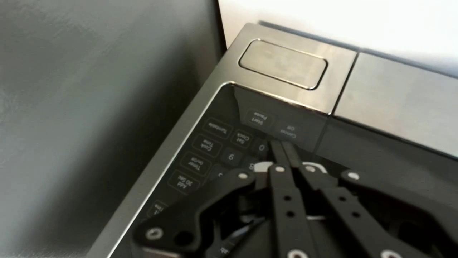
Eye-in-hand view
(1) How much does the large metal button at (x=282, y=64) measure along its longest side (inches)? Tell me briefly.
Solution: Roughly 2.5in at its longest.
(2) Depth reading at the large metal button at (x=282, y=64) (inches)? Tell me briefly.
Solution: Close to 8.0in.
